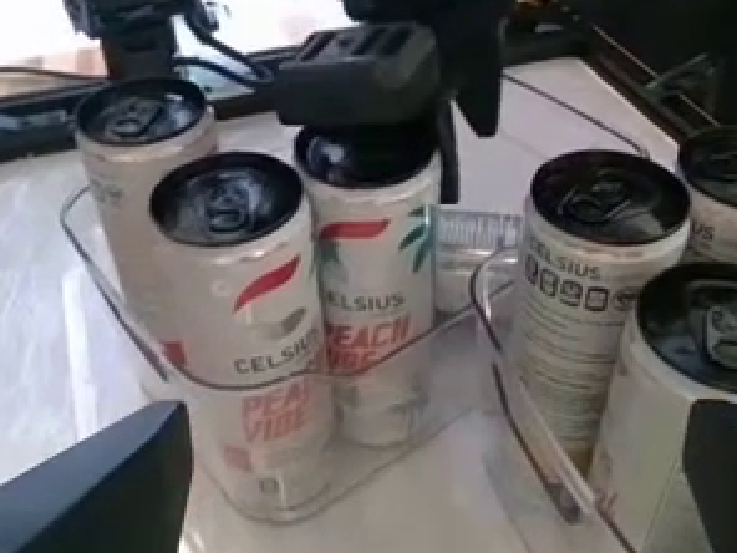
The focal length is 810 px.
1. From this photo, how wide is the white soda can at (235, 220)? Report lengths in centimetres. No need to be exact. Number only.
6
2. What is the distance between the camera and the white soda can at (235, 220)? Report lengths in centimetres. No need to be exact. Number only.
27
